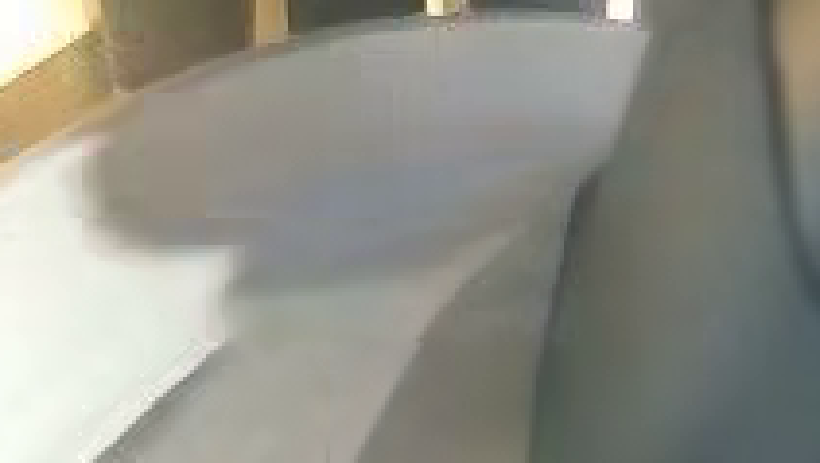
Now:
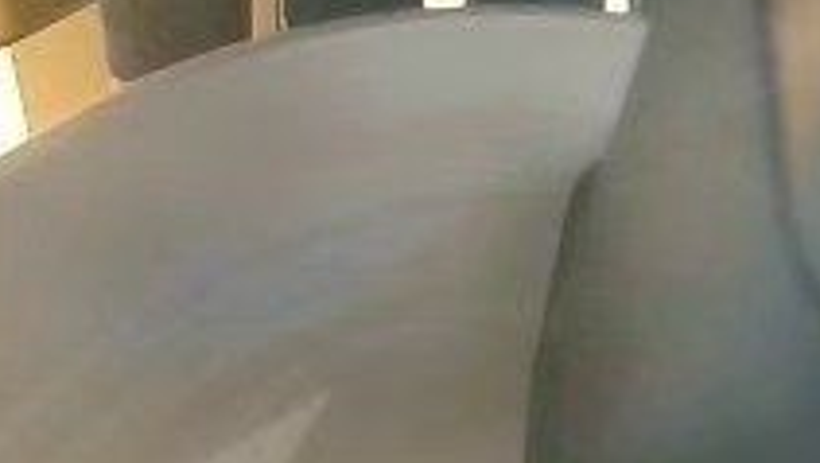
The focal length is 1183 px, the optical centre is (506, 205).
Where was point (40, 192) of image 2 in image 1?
moved
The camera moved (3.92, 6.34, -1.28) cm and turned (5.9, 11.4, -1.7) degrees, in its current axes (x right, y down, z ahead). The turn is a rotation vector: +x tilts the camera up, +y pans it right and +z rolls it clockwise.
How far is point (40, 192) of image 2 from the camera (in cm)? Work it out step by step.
In image 1: it moved, so can't triangulate
Depth: about 8.2 cm
